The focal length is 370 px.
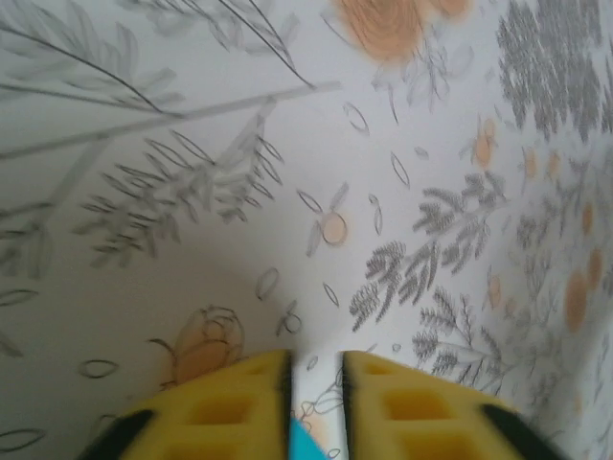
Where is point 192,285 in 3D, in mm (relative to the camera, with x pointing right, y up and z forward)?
(-26, -12, 82)

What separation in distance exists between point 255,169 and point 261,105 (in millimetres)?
16

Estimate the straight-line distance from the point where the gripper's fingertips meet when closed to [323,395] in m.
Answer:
0.017

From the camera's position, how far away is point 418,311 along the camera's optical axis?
0.132 m

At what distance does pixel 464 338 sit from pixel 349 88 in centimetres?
10.8

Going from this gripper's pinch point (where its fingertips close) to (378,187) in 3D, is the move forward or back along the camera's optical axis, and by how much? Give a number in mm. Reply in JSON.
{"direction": "forward", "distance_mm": 24}

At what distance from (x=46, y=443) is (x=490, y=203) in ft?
0.544

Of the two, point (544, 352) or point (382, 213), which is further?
point (544, 352)

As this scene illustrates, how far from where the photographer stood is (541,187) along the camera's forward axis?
0.195 metres

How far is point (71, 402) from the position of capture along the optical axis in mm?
68

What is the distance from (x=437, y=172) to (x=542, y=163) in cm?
9.7

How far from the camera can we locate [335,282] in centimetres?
10.7

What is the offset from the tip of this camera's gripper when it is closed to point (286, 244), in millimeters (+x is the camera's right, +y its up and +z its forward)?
(-8, 31, 3)

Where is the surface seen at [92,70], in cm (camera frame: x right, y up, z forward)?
(-4.1, 3.0, 6.9)

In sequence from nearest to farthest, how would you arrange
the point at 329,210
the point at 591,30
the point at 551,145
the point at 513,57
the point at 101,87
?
the point at 101,87, the point at 329,210, the point at 513,57, the point at 551,145, the point at 591,30

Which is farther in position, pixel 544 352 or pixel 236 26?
pixel 544 352

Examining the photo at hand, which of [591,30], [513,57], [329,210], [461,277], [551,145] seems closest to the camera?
[329,210]

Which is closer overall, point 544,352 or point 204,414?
point 204,414

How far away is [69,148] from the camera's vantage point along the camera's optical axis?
67mm

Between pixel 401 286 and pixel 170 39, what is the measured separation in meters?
0.097

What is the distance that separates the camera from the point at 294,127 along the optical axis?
0.320 feet

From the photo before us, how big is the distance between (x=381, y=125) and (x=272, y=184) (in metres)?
0.046

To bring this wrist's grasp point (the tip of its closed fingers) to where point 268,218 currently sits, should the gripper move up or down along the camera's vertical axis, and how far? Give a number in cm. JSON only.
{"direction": "up", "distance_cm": 3.7}

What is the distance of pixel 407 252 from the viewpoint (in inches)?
5.01

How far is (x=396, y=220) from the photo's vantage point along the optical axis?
4.85 inches

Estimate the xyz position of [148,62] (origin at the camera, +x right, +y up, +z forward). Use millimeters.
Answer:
(-33, 34, 75)

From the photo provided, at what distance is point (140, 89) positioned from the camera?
0.243 ft
